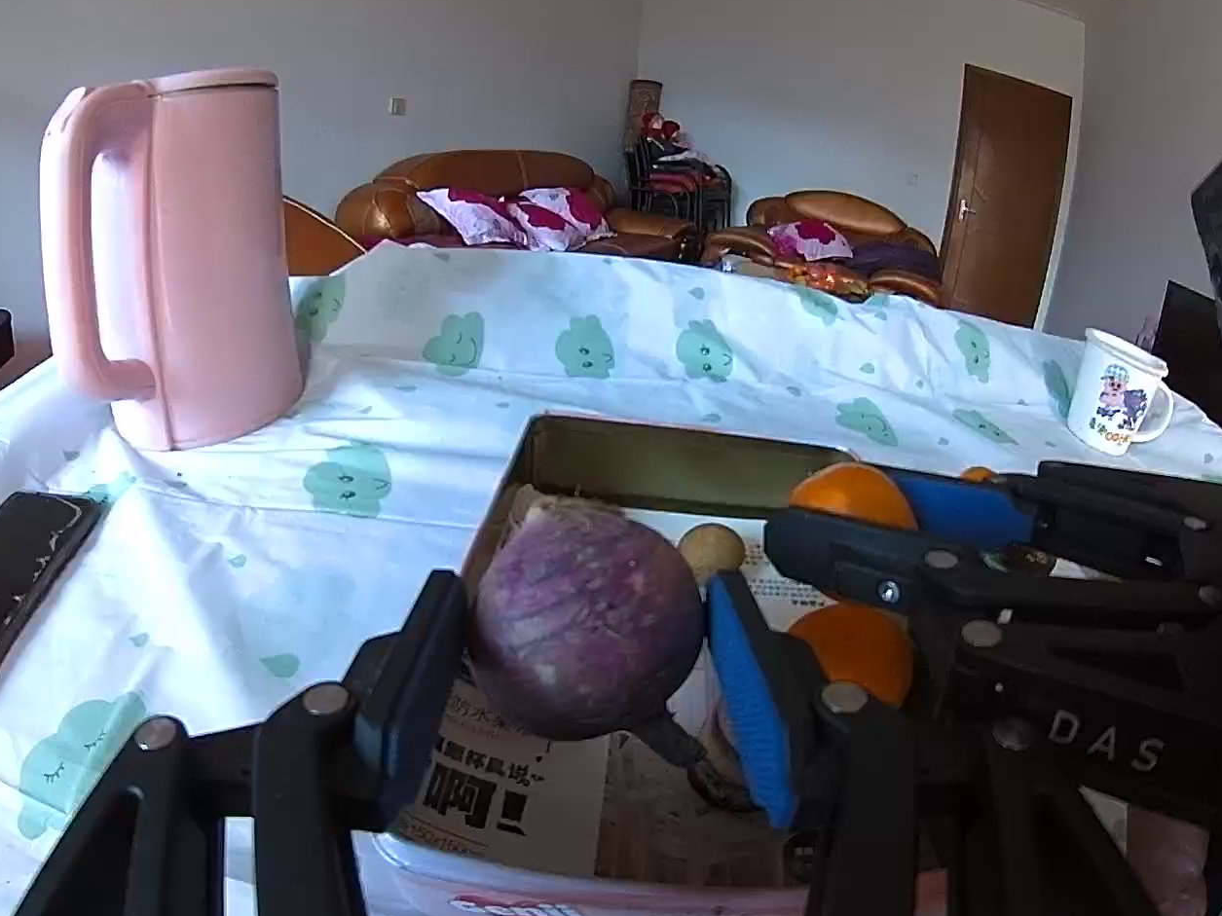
Input: Would a ruler show the purple fruit as wider than 8 cm?
Output: nope
Input: closer one? the pink kettle / the purple fruit
Output: purple fruit
